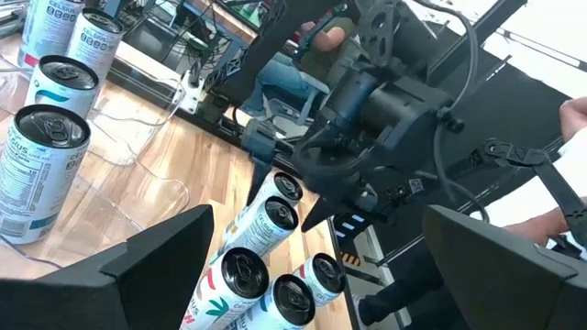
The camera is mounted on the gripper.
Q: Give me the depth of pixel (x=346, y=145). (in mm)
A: 318
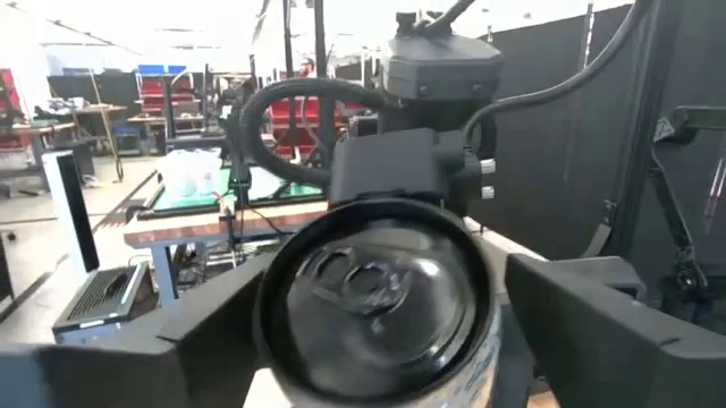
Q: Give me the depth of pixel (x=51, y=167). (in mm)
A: 2366
